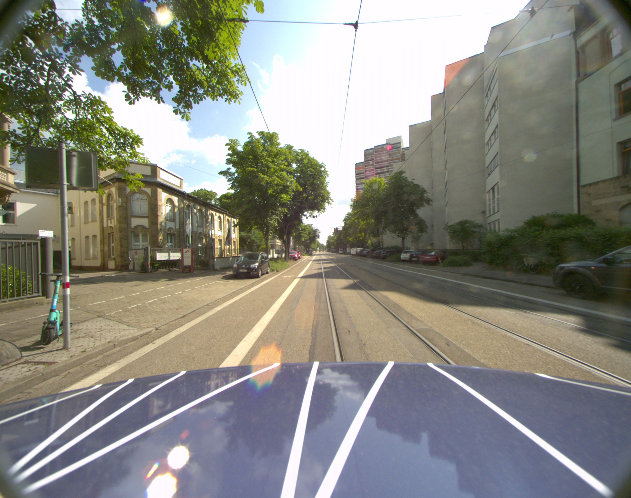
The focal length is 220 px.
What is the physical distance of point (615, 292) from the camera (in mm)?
5609

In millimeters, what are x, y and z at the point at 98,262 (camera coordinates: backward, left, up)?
(-21247, 20922, -1047)

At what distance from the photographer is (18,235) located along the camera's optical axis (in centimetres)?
2357

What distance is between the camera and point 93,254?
21.9 metres

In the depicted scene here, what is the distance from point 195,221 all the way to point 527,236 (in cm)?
2956

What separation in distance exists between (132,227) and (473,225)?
112 feet

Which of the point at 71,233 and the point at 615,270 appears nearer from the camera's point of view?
the point at 615,270

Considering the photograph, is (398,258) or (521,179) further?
(398,258)

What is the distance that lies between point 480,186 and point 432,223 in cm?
1432

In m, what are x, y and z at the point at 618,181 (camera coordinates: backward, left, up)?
(-12.81, -17.46, 4.05)

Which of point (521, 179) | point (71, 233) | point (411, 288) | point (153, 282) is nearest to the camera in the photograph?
point (411, 288)

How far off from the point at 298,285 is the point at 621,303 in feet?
34.9

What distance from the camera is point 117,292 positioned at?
9.58m

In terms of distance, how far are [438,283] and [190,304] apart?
34.3 ft

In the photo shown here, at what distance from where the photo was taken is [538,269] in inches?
451

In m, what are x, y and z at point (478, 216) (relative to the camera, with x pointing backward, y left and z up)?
(-27.95, -20.45, 4.41)

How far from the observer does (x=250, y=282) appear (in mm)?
13039

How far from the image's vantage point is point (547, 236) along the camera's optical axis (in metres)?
11.2

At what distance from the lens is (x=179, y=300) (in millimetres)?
8226

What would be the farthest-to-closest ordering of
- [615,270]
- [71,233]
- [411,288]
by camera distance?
[71,233]
[411,288]
[615,270]

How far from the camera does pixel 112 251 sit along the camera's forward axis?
66.8 feet

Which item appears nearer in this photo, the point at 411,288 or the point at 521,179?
the point at 411,288

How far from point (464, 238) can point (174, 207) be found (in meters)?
31.1
